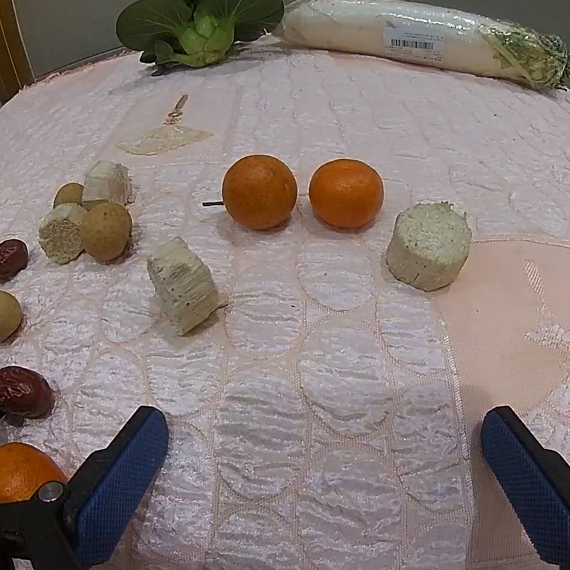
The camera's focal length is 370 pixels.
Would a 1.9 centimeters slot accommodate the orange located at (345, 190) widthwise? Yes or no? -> no
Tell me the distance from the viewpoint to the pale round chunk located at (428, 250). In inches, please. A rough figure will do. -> 5 inches
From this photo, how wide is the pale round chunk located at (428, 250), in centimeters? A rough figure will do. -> 3 centimeters
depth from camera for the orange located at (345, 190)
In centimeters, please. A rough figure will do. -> 15 centimeters
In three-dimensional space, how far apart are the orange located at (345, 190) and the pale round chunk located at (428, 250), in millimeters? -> 44 millimeters
